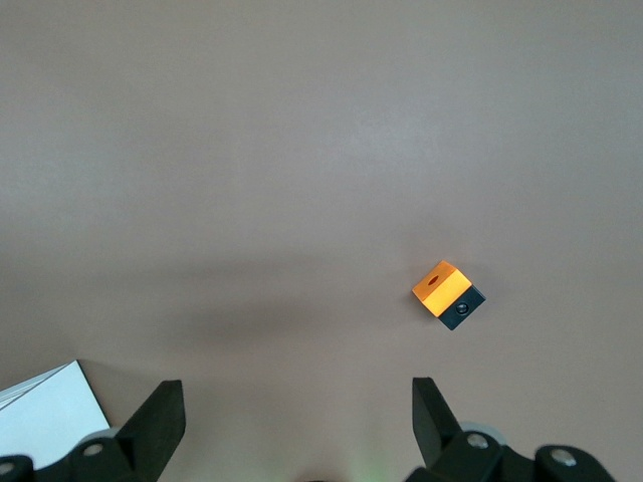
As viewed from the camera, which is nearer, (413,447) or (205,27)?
(205,27)

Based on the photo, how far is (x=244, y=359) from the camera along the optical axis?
0.661 m

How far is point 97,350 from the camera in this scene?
66.3cm

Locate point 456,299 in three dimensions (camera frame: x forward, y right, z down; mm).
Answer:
(566, 193, 83)

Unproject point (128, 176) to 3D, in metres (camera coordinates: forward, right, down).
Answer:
(0.623, -0.316, -0.107)

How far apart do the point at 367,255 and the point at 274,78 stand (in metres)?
0.313

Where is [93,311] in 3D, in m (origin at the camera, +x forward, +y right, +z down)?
(0.654, -0.390, 0.118)

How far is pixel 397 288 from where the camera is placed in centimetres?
64.0

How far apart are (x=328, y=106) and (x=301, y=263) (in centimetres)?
25.1

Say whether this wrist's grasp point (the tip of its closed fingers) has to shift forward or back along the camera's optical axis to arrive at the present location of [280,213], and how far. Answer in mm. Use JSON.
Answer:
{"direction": "forward", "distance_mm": 463}

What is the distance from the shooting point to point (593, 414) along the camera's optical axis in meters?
0.663

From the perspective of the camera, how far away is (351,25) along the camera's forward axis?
0.586 meters

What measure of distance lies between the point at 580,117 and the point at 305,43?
1.443 ft

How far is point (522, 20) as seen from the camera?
0.580 m

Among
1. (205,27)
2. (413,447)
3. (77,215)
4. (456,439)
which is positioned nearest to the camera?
(456,439)

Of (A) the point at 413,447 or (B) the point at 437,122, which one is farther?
(A) the point at 413,447

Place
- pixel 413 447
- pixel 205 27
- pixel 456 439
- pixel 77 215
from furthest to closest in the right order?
pixel 413 447 → pixel 77 215 → pixel 205 27 → pixel 456 439

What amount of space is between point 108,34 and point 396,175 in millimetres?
496

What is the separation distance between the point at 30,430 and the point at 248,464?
34.1cm

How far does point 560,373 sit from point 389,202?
1.358 ft

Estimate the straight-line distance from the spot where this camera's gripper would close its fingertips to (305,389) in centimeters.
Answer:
53.9

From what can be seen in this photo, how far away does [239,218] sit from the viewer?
2.064 feet

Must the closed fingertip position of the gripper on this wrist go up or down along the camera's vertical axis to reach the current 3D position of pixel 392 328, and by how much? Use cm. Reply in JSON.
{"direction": "down", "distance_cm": 8.4}

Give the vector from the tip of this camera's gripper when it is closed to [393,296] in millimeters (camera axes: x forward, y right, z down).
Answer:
(478, 125, 30)

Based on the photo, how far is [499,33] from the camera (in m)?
0.584

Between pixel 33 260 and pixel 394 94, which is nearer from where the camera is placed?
pixel 394 94

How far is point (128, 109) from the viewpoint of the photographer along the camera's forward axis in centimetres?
60.9
